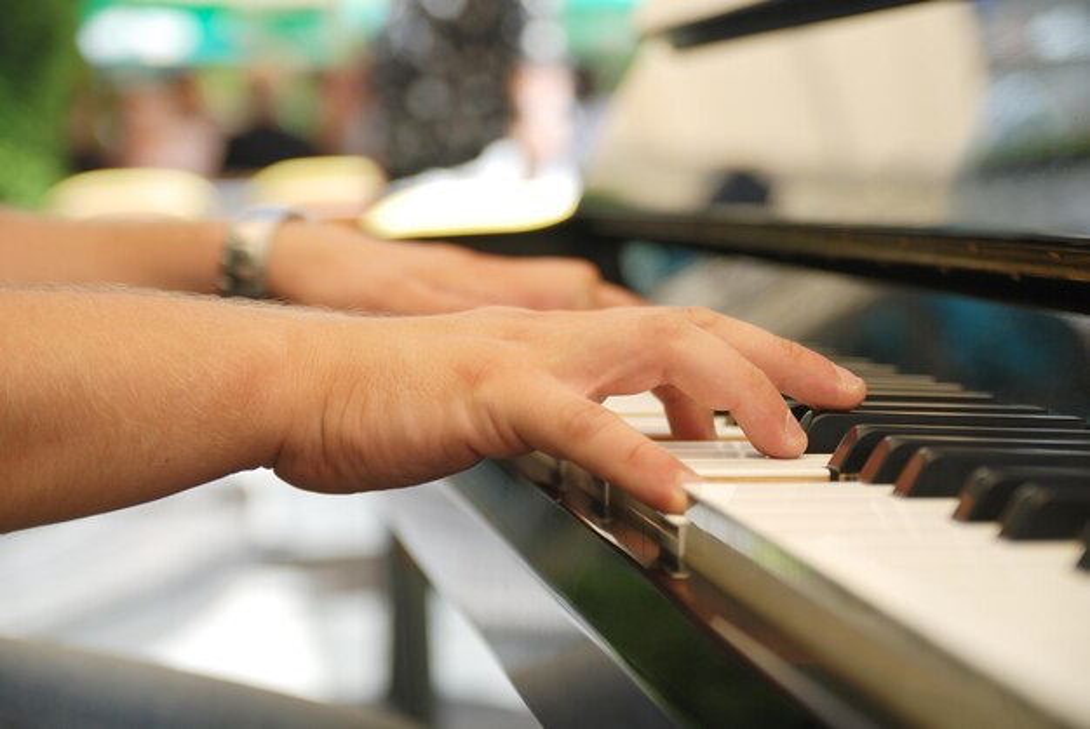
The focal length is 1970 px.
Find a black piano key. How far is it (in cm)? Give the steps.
Location: (841, 421)
Edges: (803, 428), (1078, 418)
Size in the image = √((1078 − 803)² + (428 − 418)²) = 275 px
True size ≈ 8.5 cm
Distance from the camera = focal length × true size ÷ size in the image = 1970 × 8.5 ÷ 275 = 60.9 cm
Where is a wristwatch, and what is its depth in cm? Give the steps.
Location: (249, 249)
Edges: (228, 294), (270, 207)
Size in the image = √((270 − 228)² + (294 − 207)²) = 97 px
True size ≈ 4.5 cm
Distance from the camera = focal length × true size ÷ size in the image = 1970 × 4.5 ÷ 97 = 91.4 cm
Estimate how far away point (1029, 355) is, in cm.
65.9
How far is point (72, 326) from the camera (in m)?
0.61
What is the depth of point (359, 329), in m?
0.62
